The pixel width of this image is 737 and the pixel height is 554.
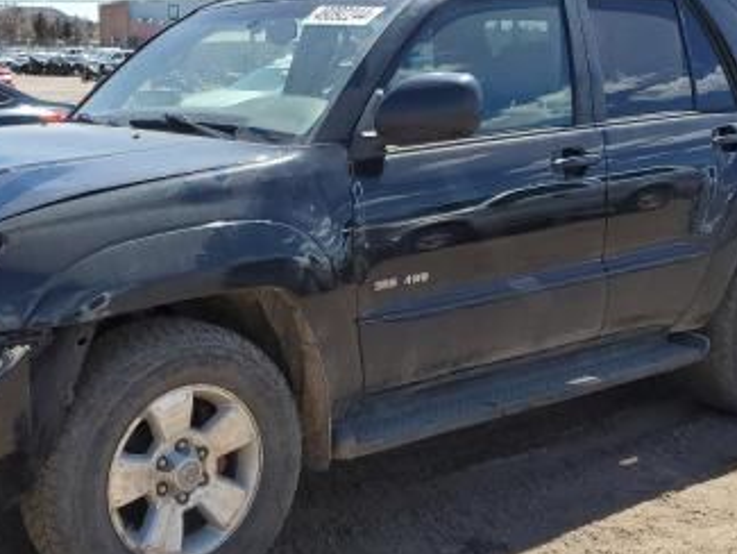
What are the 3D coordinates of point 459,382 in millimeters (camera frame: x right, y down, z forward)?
(318, 373, 4210)

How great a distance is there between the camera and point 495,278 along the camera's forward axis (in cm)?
414

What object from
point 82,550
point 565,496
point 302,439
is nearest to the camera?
point 82,550

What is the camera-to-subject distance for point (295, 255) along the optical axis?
11.5 ft

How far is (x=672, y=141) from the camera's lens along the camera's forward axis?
4.83 metres

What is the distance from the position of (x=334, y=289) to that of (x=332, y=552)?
94 centimetres

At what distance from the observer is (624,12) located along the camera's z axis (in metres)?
4.81

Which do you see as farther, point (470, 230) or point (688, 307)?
point (688, 307)

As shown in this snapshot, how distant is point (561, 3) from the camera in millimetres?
4570

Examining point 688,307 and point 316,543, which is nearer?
point 316,543

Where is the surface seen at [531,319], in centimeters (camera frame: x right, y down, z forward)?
(58, 15, 432)

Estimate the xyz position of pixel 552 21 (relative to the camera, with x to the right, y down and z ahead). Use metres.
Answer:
(0.68, -0.95, 4.53)

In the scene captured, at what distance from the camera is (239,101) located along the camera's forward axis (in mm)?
4132

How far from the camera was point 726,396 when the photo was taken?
5393mm

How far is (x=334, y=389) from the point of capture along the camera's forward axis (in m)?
3.75

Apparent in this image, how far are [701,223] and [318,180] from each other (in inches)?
79.5

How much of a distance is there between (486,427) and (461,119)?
1.95 metres

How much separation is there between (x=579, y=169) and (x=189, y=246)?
1.71 meters

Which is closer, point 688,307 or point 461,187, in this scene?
point 461,187

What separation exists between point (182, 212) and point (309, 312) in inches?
21.1

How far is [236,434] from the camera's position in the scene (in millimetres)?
3488

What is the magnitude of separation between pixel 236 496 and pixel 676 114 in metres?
2.53

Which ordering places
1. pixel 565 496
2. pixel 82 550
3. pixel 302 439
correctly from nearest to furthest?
pixel 82 550 < pixel 302 439 < pixel 565 496
